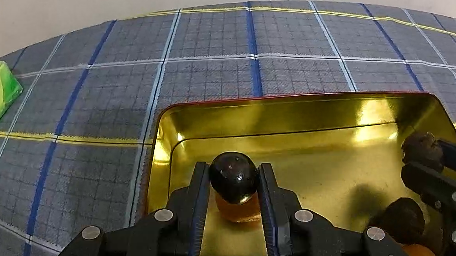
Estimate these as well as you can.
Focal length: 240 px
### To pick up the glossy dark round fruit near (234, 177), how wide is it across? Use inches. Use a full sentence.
Width-wise, the glossy dark round fruit near (234, 177) comes in at 1.0 in.

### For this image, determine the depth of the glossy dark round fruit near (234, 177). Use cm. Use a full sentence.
Looking through the camera, the glossy dark round fruit near (234, 177) is about 10.8 cm away.

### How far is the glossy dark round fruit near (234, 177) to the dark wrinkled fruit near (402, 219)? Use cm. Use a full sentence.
The estimated distance from the dark wrinkled fruit near (402, 219) to the glossy dark round fruit near (234, 177) is 12.6 cm.

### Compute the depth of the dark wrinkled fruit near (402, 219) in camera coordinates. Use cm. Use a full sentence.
The depth of the dark wrinkled fruit near (402, 219) is 12.2 cm.

